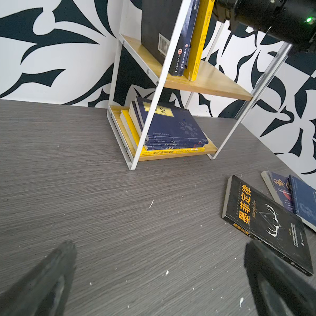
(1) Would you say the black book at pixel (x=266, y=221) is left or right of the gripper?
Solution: Right.
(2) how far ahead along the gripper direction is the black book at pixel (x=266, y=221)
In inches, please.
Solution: Approx. 9.9 in.
